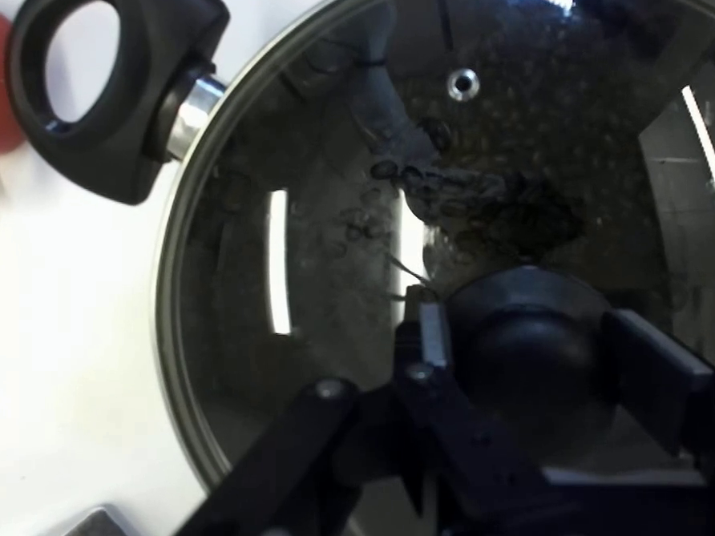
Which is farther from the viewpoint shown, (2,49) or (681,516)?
(2,49)

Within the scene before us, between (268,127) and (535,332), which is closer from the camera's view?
(535,332)

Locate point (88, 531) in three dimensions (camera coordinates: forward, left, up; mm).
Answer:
(376, 163, -161)

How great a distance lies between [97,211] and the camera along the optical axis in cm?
34.1

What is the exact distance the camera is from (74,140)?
0.198 meters

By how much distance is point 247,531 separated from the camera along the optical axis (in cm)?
8.3

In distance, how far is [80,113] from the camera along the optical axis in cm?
33.2

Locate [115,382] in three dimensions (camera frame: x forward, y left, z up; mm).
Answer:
(365, 142, -68)

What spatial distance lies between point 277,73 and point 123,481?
297 mm

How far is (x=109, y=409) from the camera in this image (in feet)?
1.216

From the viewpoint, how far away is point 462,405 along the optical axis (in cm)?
11.0

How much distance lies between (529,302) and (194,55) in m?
0.131

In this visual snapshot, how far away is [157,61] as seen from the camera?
0.190 metres

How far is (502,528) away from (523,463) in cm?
1.4

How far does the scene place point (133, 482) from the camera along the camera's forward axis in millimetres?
382

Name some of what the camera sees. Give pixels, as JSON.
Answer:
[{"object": "glass lid", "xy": [537, 203]}]

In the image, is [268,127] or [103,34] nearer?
[268,127]

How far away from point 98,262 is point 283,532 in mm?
298
